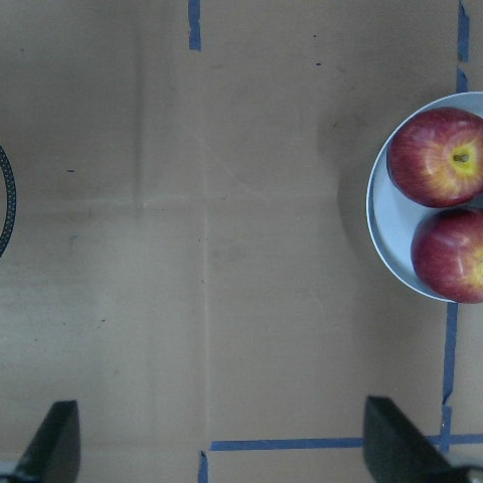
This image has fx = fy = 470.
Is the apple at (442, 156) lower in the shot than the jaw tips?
No
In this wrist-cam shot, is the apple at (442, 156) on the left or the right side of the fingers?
Right
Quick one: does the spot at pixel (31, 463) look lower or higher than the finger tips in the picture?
Lower
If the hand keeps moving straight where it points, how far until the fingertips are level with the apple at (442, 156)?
20.1 centimeters
